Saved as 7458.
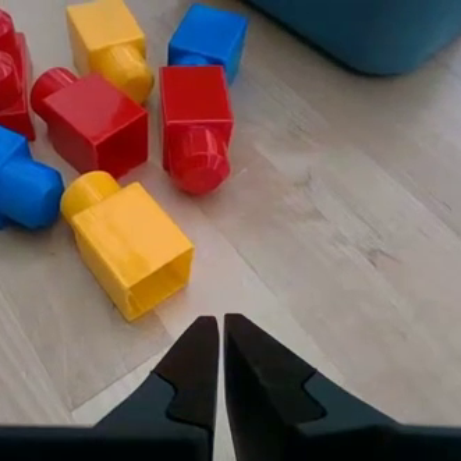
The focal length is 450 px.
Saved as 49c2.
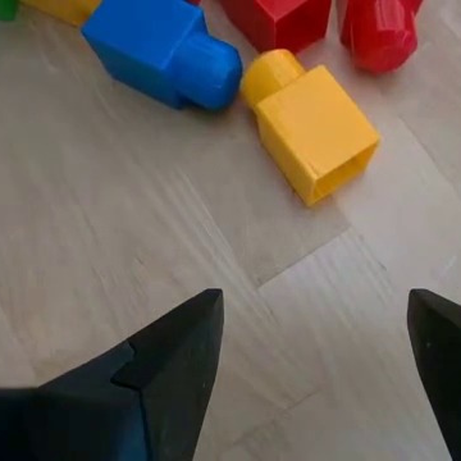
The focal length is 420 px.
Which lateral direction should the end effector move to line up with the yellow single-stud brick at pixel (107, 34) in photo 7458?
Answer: left
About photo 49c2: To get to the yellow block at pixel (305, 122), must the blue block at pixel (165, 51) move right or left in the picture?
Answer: right
